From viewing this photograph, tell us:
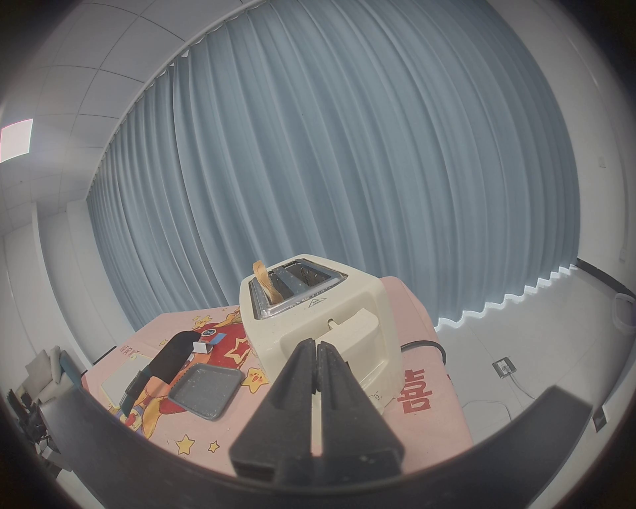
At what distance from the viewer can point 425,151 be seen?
735mm

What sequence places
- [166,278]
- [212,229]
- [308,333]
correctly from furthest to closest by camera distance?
[166,278] > [212,229] > [308,333]

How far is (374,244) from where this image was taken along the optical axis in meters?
0.945

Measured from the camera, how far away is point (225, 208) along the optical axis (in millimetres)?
1022

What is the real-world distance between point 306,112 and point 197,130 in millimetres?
766

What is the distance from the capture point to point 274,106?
78.4cm

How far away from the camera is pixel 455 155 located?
0.693m

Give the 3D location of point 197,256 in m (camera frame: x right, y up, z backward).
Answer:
(-0.926, -0.022, -1.157)

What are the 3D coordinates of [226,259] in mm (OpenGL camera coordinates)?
(-655, -42, -1144)

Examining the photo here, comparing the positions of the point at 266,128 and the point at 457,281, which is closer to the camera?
the point at 266,128

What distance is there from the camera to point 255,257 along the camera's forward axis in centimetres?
110.9

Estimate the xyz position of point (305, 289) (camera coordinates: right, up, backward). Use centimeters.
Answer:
(-1.2, -3.4, -16.7)

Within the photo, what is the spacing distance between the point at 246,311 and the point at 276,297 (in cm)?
3.4

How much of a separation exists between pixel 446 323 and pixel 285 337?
4.587ft

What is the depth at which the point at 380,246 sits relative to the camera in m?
0.937

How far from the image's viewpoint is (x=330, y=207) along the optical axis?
3.046 ft

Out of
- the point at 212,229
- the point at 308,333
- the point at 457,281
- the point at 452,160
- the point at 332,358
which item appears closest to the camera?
the point at 332,358

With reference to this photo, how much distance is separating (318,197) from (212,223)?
29.82 inches

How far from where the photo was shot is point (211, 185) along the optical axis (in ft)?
3.168

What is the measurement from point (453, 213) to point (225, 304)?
1.681 meters

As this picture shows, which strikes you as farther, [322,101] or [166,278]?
[166,278]

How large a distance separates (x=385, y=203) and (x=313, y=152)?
0.476 meters

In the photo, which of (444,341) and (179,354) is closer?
(179,354)
